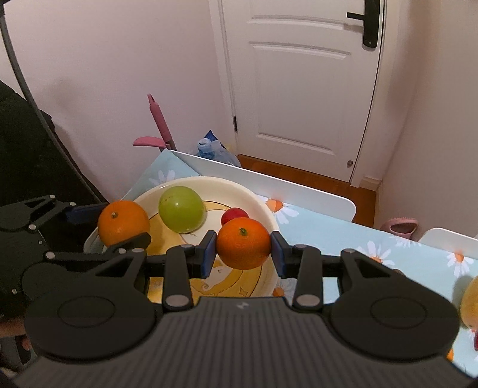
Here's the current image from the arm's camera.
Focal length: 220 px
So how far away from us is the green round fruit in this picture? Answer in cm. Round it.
Along the camera's viewing axis, the green round fruit is 23 cm out.

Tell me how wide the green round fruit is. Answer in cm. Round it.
The green round fruit is approximately 5 cm in width.

